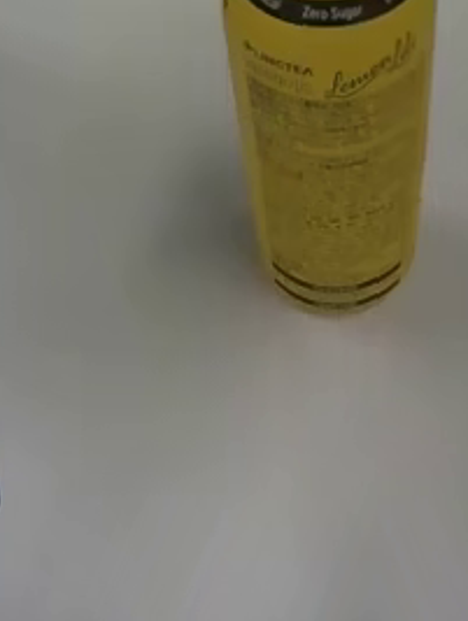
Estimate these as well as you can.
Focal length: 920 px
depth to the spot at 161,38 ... 0.459 m.
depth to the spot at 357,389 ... 0.361 m.
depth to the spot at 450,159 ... 0.405 m.
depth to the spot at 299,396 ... 0.363 m.
